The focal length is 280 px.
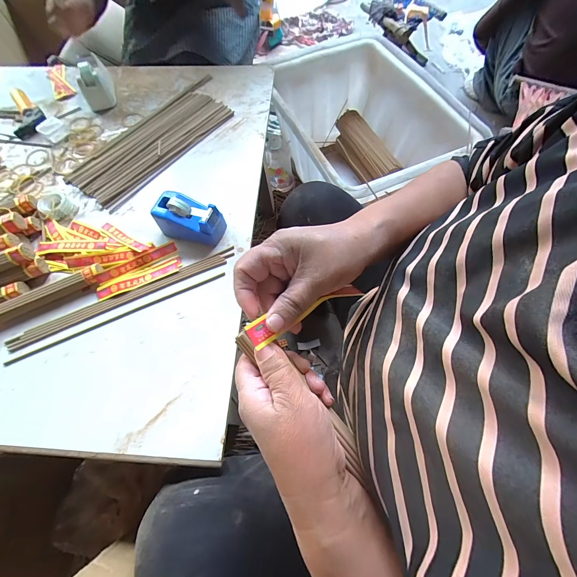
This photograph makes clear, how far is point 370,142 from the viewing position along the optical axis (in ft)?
3.166

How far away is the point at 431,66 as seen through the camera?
4.124ft

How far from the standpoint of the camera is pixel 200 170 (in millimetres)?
535

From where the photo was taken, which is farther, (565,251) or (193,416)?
(193,416)

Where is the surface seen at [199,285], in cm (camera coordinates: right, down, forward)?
(-13.2, -0.4, 42.0)

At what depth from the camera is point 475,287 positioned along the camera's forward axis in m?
0.178

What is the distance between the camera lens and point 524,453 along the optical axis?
12.5 cm

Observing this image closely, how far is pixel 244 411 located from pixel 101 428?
0.871ft

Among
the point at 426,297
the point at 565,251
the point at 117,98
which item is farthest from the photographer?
the point at 117,98

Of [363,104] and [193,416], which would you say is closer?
[193,416]

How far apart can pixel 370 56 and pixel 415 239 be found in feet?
3.024

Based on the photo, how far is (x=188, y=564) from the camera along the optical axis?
0.264 m

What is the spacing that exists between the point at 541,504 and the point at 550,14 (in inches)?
55.97

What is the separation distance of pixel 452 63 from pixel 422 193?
4.828ft

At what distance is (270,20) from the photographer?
53.67 inches

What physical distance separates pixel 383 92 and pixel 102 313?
1.012m

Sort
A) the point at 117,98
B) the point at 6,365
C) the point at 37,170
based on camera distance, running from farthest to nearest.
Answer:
1. the point at 117,98
2. the point at 37,170
3. the point at 6,365

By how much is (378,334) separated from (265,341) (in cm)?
8.7

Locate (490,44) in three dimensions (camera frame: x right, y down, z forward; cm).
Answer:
(73.7, -89.3, 103.4)

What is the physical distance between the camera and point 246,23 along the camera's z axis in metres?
0.788

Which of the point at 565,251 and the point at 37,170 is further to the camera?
the point at 37,170

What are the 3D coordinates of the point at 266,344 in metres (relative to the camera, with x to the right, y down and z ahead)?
(-0.016, 0.042, 0.214)

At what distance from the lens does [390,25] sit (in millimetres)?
1123
